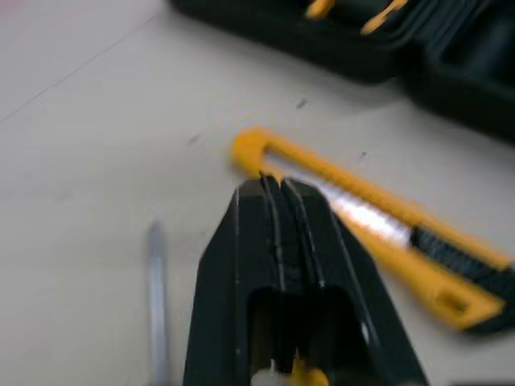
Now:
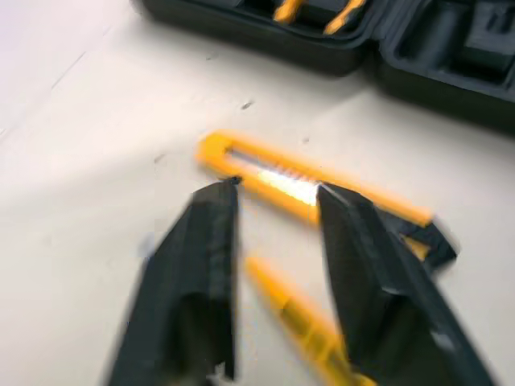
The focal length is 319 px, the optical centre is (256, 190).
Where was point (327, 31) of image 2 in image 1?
[365, 30]
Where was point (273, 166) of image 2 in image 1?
moved
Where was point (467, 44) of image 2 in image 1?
out of view
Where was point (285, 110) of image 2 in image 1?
[304, 110]
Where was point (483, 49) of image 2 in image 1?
out of view
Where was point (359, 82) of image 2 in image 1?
[394, 91]
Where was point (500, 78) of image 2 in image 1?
out of view
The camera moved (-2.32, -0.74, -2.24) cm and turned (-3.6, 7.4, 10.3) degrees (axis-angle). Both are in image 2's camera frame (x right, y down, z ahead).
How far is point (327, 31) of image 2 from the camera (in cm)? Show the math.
Same point in image 1: (365, 30)
Lens distortion: small
Corrected for the turn = (365, 30) rotated by (3.6, -7.4, -10.3) degrees = (292, -4)
Parallax in x = 292 - 327 = -35 px
Pixels from centre = 292 - 256 = 36 px
Depth = (focal length · move right - pixels from centre · move ahead) / parallax = (319 · (-2.32) - 36 · (-2.24)) / (-35) = (-740.08 - (-80.64)) / (-35) = -659.44 / (-35) = 18.8 cm
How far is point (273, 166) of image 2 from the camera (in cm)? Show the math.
Same point in image 1: it moved, so can't triangulate
Depth by eye ≈ 17.8 cm
